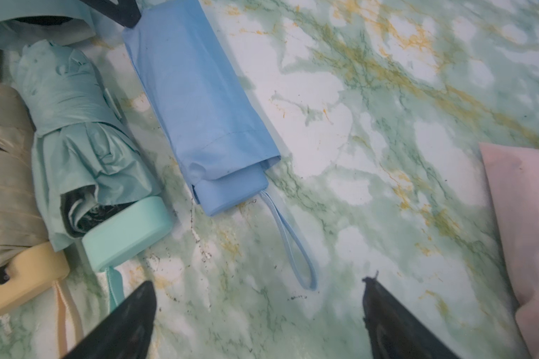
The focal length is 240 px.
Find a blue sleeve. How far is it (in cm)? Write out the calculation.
Pixel: (195, 92)
Endpoints: (153, 7), (235, 171)
Apparent span = sqrt((235 - 153)^2 + (171 - 7)^2) = 183 px
Actual span ≈ 14.7 cm
Depth = focal length * actual span / apparent span = 240 * 14.7 / 183 = 19.3 cm
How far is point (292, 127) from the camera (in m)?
0.219
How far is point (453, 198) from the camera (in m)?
0.209
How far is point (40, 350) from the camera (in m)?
0.159
